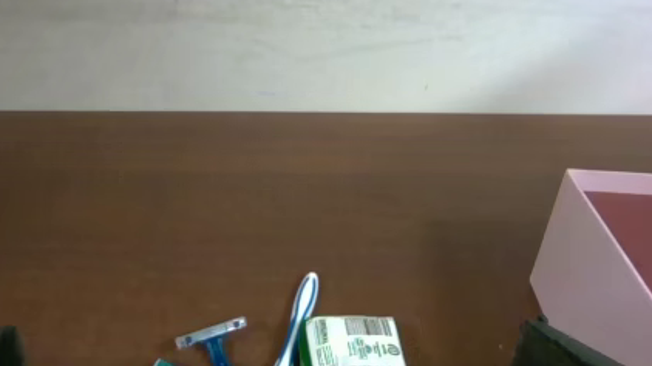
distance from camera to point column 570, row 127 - 62 centimetres
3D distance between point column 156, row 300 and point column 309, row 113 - 35 centimetres
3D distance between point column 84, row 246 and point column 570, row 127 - 55 centimetres
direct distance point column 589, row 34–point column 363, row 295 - 44 centimetres
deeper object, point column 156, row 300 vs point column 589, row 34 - point column 589, row 34
